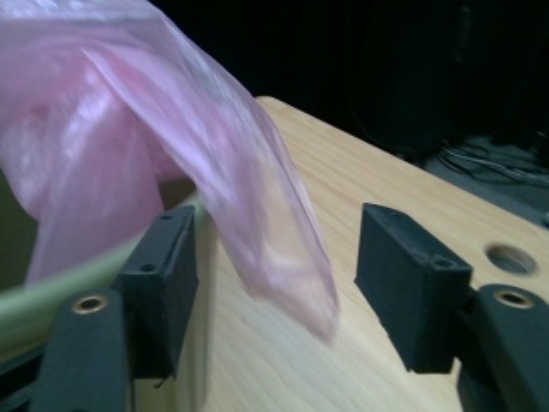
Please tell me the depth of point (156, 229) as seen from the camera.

Approximately 8.6cm.

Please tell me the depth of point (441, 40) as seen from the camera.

Approximately 148.2cm.

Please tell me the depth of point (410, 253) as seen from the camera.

Approximately 7.7cm.

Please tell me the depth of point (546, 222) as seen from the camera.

Approximately 154.1cm.

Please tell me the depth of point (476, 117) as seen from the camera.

Approximately 201.4cm.

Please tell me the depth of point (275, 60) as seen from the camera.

Approximately 165.1cm.

